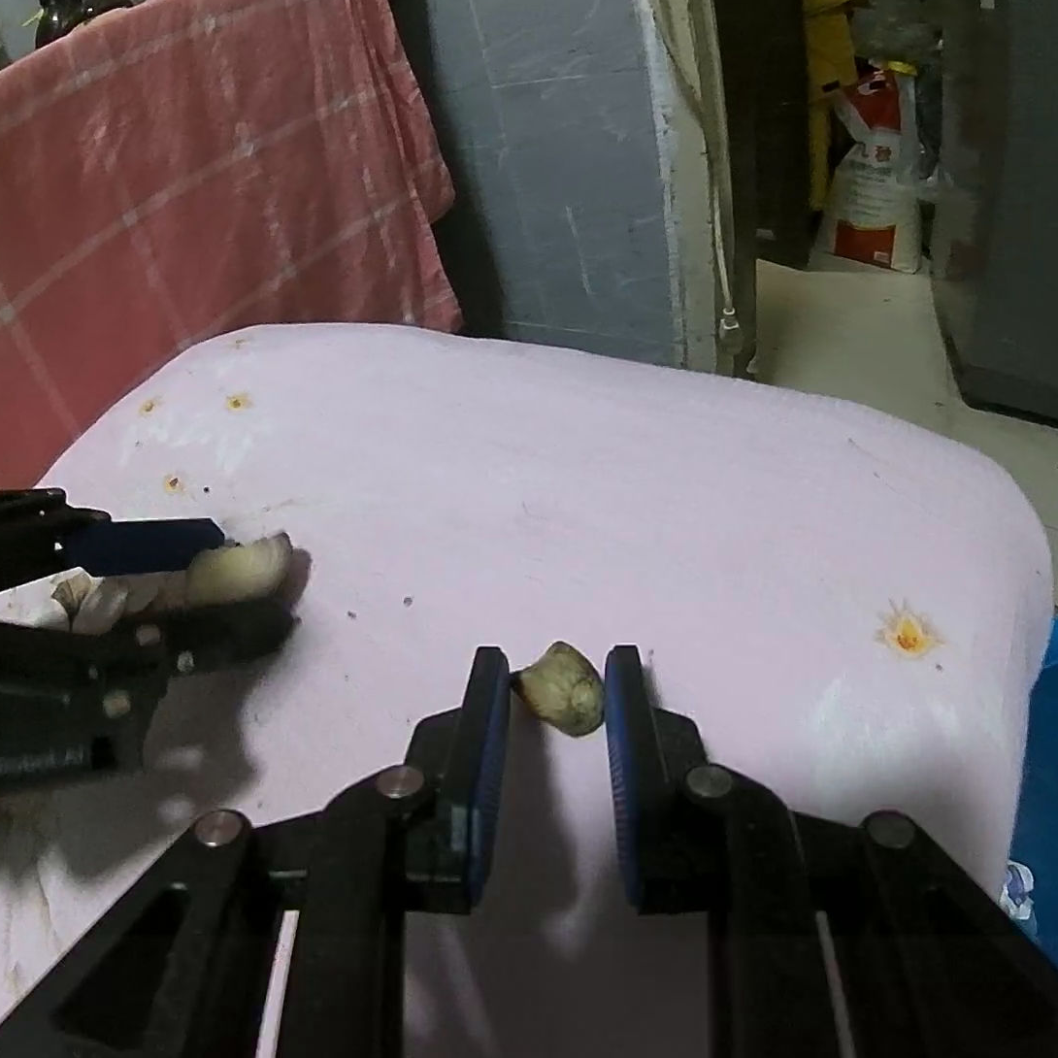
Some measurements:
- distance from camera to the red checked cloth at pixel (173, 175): 290 mm
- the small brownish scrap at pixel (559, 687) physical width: 16 mm
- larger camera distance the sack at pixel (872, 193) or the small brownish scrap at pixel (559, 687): The sack
